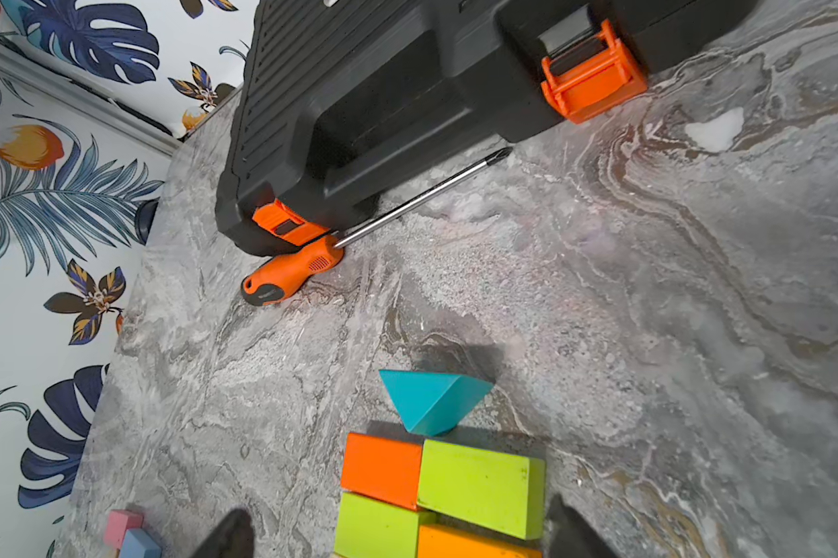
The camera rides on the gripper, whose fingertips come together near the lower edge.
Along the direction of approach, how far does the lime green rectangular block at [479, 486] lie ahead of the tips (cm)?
About 8 centimeters.
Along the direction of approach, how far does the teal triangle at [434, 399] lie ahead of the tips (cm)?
About 11 centimeters.
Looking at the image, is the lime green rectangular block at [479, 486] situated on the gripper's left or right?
Right.
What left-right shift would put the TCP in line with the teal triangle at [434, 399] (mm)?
13 millimeters to the right.
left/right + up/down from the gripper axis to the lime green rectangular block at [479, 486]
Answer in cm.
3 centimeters to the right / 8 centimeters down.
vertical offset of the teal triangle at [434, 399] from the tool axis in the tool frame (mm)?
60 millimeters down.
